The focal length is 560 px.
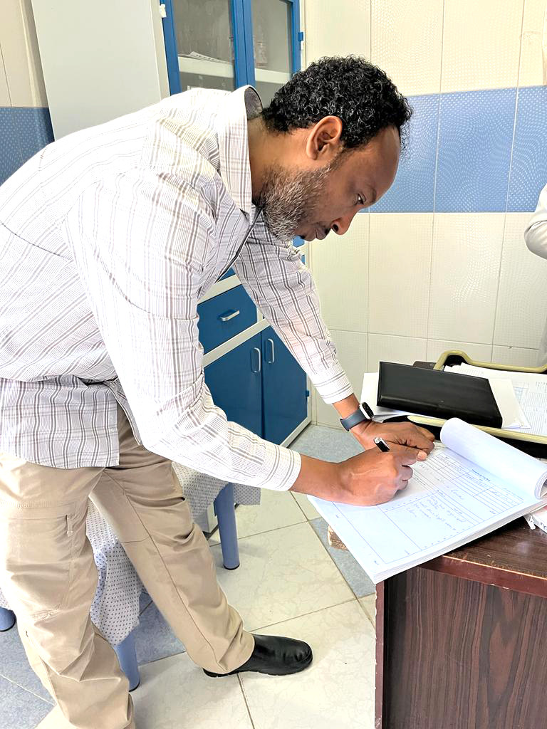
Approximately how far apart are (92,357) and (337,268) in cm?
170

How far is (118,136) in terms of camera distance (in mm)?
844

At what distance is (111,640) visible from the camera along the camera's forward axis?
1328 millimetres

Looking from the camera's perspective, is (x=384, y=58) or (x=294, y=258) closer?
(x=294, y=258)

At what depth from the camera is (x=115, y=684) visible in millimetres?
1230

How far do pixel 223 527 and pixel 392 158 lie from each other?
1.33 m

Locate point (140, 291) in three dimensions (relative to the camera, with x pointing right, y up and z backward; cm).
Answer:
(-18, 10, -76)

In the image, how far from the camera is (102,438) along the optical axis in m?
1.15

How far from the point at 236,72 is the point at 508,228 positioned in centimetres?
118

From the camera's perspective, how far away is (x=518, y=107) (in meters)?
2.03

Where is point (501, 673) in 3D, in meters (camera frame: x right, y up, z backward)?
(0.36, -0.49, -0.88)

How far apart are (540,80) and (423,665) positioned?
1.96 metres

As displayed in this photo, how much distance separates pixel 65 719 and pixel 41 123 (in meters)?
1.67

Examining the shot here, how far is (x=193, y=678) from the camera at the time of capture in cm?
150

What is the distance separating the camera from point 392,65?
2.18 meters

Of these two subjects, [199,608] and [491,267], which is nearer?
[199,608]

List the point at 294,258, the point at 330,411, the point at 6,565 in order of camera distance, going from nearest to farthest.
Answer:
the point at 6,565, the point at 294,258, the point at 330,411

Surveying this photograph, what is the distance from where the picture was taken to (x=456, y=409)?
1.02 meters

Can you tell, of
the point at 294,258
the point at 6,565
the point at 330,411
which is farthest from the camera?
the point at 330,411

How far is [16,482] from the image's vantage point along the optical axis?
1066 mm

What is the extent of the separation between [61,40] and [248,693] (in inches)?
74.3

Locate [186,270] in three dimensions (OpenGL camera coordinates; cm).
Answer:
(-12, 13, -78)

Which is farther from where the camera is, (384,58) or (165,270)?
(384,58)
